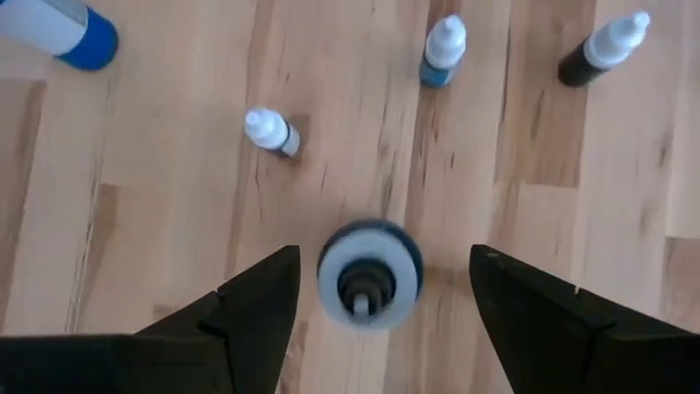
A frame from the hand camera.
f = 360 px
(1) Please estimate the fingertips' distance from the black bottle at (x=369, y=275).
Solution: 1.8 cm
